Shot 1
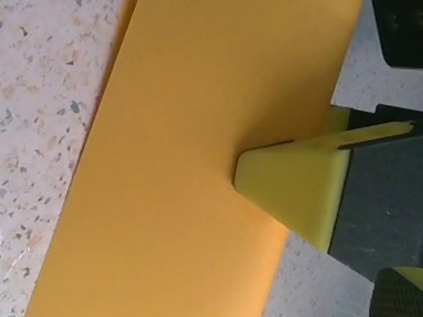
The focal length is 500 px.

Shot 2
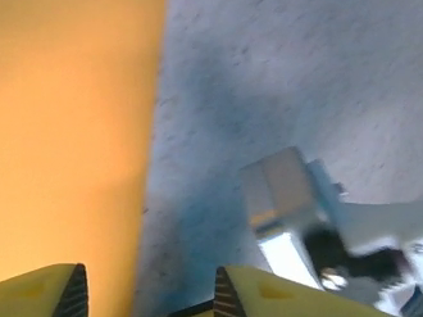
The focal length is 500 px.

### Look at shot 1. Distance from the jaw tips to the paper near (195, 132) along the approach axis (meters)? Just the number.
0.093

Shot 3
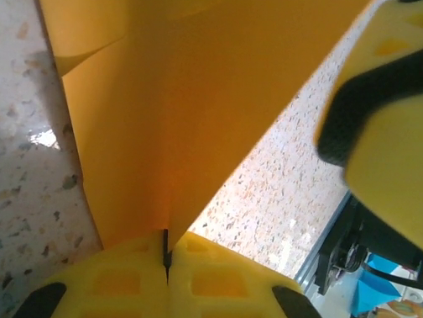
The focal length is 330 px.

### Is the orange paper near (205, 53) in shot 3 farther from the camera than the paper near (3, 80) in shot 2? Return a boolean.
False

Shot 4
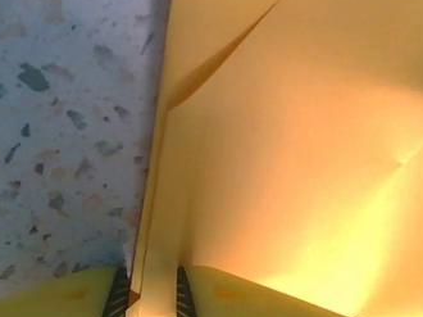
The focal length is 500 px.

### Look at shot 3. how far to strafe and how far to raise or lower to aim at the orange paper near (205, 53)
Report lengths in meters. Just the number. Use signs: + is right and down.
(0.008, -0.054)

